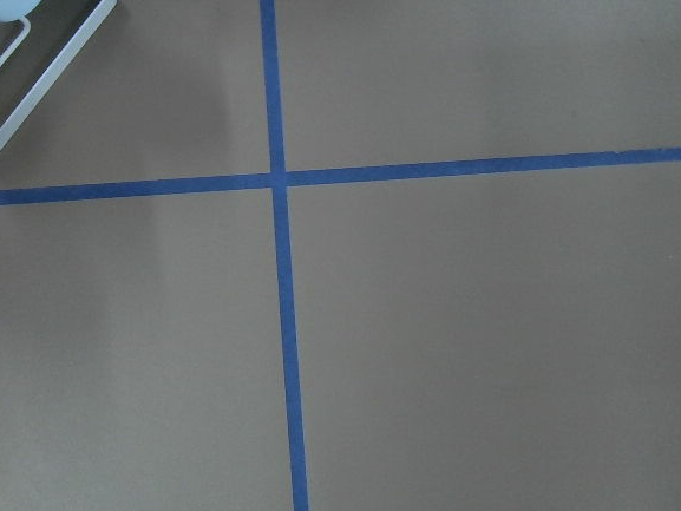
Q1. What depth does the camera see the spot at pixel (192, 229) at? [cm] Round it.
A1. The spot at pixel (192, 229) has a depth from the camera of 37 cm.

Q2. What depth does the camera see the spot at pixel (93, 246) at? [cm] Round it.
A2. The spot at pixel (93, 246) has a depth from the camera of 36 cm.

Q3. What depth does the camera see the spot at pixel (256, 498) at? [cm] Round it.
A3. The spot at pixel (256, 498) has a depth from the camera of 37 cm.

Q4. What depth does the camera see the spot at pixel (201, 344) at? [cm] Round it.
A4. The spot at pixel (201, 344) has a depth from the camera of 37 cm.

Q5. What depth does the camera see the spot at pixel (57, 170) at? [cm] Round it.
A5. The spot at pixel (57, 170) has a depth from the camera of 36 cm.

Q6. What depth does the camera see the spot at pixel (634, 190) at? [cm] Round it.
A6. The spot at pixel (634, 190) has a depth from the camera of 39 cm.

